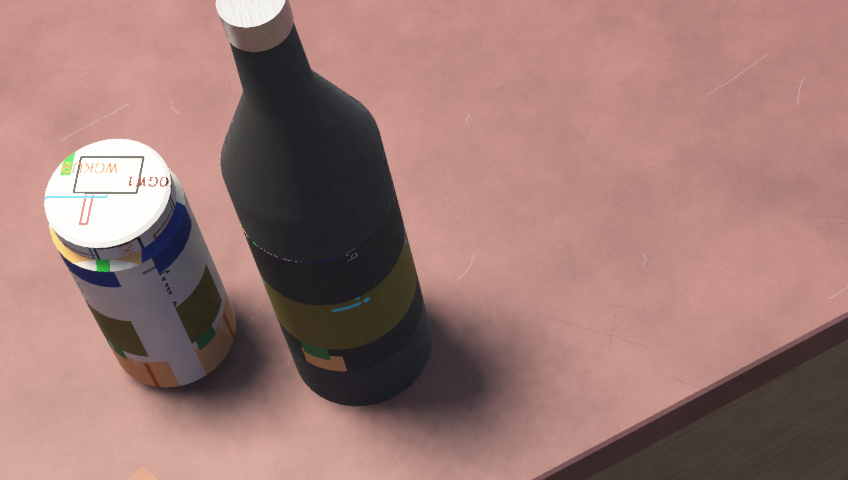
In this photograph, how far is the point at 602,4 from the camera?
1.212m

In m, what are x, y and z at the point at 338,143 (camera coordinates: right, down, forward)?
(-0.038, -0.043, 0.924)

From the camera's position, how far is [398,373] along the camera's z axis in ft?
3.535

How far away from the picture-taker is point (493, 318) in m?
1.110

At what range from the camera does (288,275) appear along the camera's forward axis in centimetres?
98.3

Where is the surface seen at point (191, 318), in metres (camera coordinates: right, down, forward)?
(-0.120, 0.041, 1.063)

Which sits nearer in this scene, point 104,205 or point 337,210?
point 337,210

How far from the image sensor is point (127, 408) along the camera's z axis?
1111 mm

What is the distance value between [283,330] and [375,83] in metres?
0.205

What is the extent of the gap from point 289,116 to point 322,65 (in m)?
0.315

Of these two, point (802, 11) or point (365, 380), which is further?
point (802, 11)

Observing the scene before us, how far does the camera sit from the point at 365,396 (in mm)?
1084

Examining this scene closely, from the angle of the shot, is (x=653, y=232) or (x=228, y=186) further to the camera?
(x=653, y=232)

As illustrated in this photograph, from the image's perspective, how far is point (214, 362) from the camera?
3.628 ft

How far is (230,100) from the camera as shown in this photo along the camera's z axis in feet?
3.973

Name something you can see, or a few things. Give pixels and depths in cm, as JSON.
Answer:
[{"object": "jar", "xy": [140, 262], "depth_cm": 100.4}]

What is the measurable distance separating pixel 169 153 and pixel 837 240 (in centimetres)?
38.5

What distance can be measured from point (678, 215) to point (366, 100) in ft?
0.651
